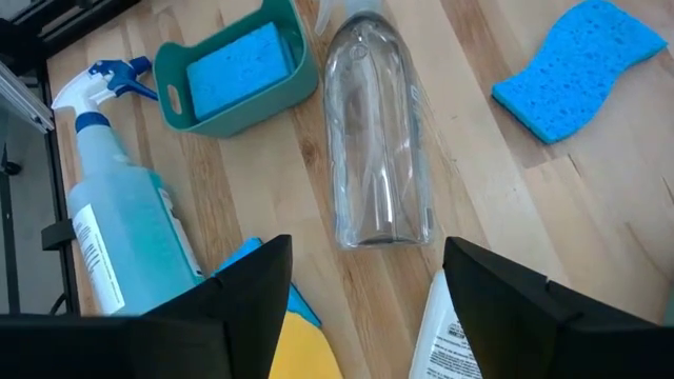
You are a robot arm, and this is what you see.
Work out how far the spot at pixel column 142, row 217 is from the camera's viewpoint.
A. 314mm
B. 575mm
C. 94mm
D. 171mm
A. 314mm
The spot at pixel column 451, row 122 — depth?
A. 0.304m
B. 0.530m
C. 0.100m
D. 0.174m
A. 0.304m
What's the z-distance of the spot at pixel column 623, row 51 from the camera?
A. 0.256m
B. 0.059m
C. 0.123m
A. 0.256m
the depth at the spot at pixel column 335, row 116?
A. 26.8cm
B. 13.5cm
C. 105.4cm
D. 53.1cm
A. 26.8cm
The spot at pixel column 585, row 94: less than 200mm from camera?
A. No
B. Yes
A. No
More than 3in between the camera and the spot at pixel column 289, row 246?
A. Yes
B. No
A. Yes
